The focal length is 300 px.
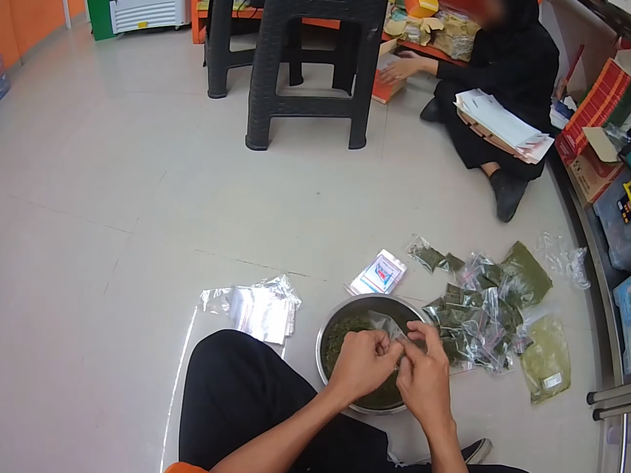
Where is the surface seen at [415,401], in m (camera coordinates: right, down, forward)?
(0.123, 0.212, 0.333)

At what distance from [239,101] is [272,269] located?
630 millimetres

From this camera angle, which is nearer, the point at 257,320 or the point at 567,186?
the point at 257,320

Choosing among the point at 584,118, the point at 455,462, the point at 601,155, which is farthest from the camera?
the point at 584,118

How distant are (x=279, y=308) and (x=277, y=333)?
0.051 meters

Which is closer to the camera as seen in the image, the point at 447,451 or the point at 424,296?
the point at 447,451

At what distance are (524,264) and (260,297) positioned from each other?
2.197 feet

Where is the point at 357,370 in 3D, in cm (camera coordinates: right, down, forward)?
(4.9, 16.9, 35.4)

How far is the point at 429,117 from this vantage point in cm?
99.1

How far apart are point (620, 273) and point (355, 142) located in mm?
967

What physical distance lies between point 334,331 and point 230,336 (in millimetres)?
210

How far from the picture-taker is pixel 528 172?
0.766 metres

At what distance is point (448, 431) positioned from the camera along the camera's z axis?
1.005 feet

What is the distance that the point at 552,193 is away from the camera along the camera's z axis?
37.12 inches

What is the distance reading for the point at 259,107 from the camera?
733 millimetres

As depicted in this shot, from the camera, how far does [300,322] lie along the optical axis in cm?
59.1

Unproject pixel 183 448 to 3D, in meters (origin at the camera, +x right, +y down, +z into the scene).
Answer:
(-0.207, 0.298, 0.332)

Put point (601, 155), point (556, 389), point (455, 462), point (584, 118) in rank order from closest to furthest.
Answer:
point (455, 462)
point (556, 389)
point (601, 155)
point (584, 118)

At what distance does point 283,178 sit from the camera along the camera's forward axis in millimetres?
799

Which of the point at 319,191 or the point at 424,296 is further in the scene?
the point at 319,191

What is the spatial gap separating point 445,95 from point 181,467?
3.741 feet

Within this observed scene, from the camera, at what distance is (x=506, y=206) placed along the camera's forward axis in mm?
745

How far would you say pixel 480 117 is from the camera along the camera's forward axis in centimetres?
80.4
